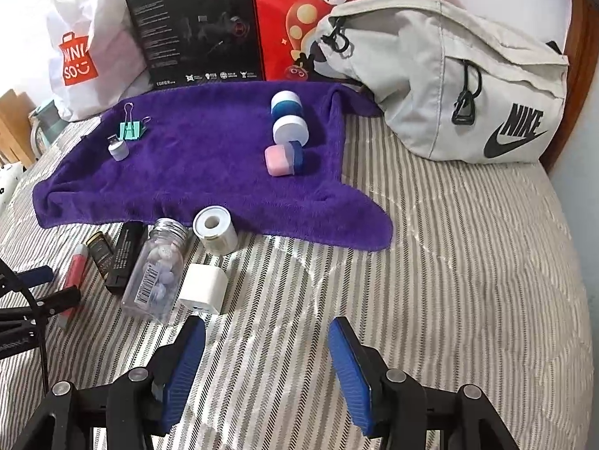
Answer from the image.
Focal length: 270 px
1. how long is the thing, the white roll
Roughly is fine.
0.04 m
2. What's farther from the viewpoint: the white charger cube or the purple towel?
the purple towel
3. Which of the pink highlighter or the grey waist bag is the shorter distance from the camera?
the grey waist bag
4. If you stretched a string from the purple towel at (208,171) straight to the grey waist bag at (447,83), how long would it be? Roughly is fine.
0.25 m
